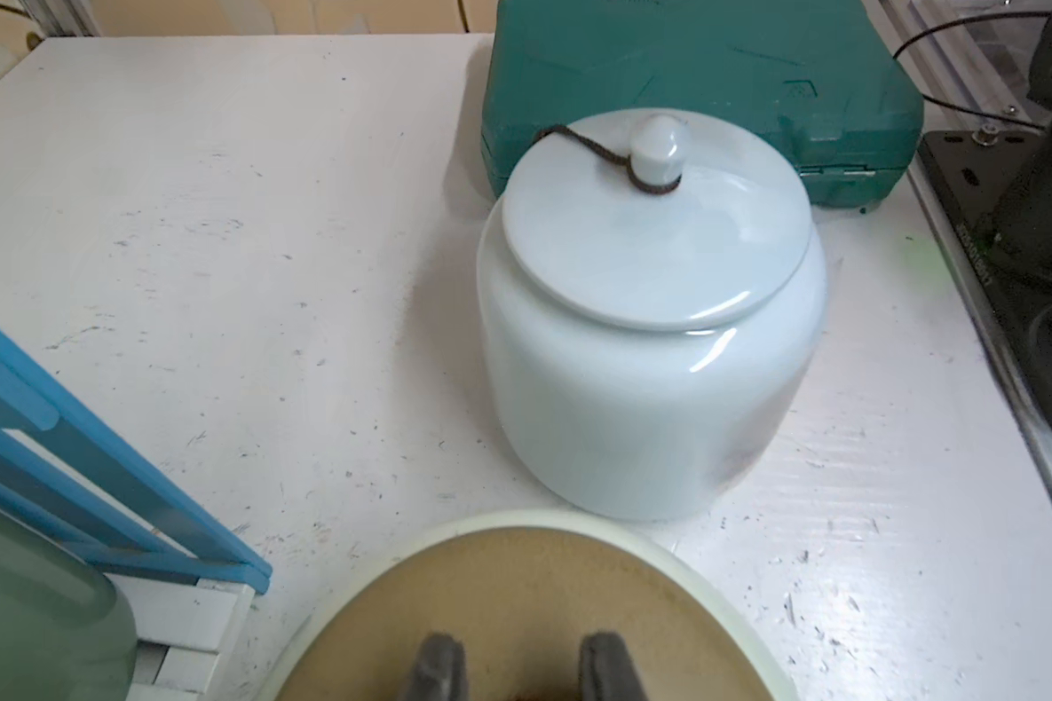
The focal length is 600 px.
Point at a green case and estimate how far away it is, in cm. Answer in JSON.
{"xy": [770, 55], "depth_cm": 35.1}
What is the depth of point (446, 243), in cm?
35.2
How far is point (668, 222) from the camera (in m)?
0.18
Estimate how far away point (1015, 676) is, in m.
0.21
